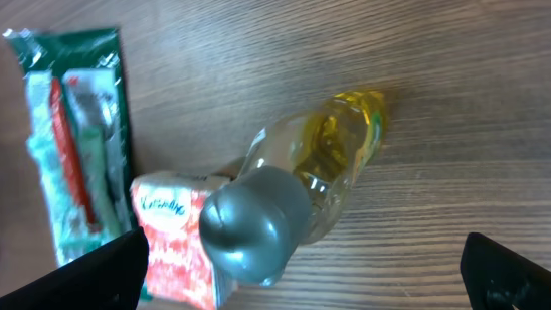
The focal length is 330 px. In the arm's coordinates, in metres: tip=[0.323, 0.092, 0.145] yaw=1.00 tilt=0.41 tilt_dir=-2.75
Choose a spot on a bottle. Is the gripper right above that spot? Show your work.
Bottle: at (272, 210)
Where the gripper would land: (310, 237)
Gap right in the picture ≈ -0.008 m
Gap up in the picture ≈ 0.011 m
Picture right, in the arm's axes = (cos(yaw), sin(yaw)) = (cos(1.00), sin(1.00)) = (0.540, 0.841)
Picture up, in the arm's axes = (-sin(yaw), cos(yaw)) = (-0.841, 0.540)
Move = gap right × picture right + gap up × picture up = -0.008 × (0.540, 0.841) + 0.011 × (-0.841, 0.540) = (-0.014, -0.001) m
Target = tip + move = (0.323, 0.092) + (-0.014, -0.001) = (0.309, 0.091) m
Length of the move = √((-0.014)² + (-0.001)²) = 0.014 m
Lined up (within 0.02 m)? 0.014 < 0.02, so yes
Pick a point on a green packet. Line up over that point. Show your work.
Green packet: at (73, 56)
Where the gripper would land: (310, 237)
Gap right in the picture ≈ -0.303 m
Gap up in the picture ≈ 0.059 m
Picture right, in the arm's axes = (cos(yaw), sin(yaw)) = (cos(1.00), sin(1.00)) = (0.540, 0.841)
Picture up, in the arm's axes = (-sin(yaw), cos(yaw)) = (-0.841, 0.540)
Move = gap right × picture right + gap up × picture up = -0.303 × (0.540, 0.841) + 0.059 × (-0.841, 0.540) = (-0.213, -0.223) m
Target = tip + move = (0.323, 0.092) + (-0.213, -0.223) = (0.110, -0.131) m
Length of the move = √((-0.213)² + (-0.223)²) = 0.308 m
Already lined up (within 0.02 m)? 0.308 ≥ 0.02, so no
